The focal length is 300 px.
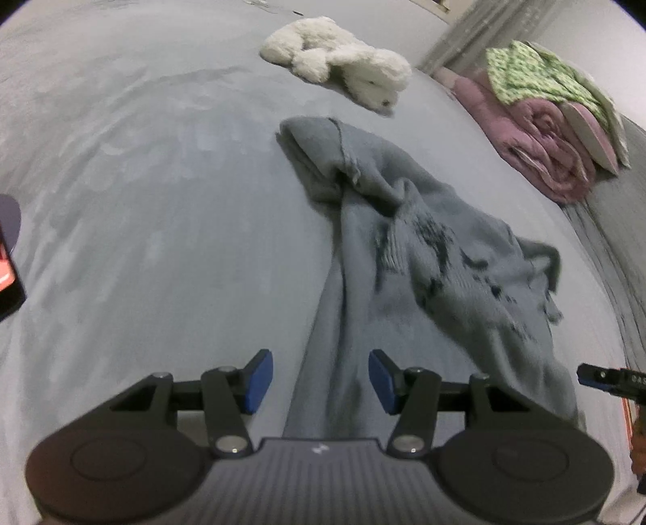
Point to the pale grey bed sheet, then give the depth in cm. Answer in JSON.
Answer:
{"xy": [141, 181], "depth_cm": 18.4}

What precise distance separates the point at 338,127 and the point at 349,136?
1.9 cm

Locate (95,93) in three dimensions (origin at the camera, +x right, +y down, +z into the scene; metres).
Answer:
(-0.245, -0.210, 0.209)

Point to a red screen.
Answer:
[5,263]

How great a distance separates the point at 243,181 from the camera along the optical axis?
227 mm

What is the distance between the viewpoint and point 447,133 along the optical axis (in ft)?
1.984

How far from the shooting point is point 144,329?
0.464 feet

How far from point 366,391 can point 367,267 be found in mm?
88

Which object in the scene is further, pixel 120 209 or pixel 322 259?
pixel 322 259

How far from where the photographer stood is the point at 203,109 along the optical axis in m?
0.259

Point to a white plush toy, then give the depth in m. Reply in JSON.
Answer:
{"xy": [339, 60], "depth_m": 0.394}

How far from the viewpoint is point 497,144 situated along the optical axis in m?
0.793

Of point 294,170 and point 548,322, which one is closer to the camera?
point 294,170

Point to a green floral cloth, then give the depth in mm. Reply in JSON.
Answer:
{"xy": [525, 72], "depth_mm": 719}

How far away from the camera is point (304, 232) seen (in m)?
0.226

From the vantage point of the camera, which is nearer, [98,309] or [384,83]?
[98,309]

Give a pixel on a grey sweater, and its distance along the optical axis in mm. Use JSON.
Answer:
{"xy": [424, 250], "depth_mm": 232}

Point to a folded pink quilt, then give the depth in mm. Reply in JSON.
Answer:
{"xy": [541, 137], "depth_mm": 739}

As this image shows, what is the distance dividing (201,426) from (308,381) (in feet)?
0.217

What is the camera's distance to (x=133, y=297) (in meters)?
0.147

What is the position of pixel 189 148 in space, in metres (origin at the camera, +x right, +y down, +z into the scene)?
(-0.111, -0.118, 0.222)

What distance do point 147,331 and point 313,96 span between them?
397mm

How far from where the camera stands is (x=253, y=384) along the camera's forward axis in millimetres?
102
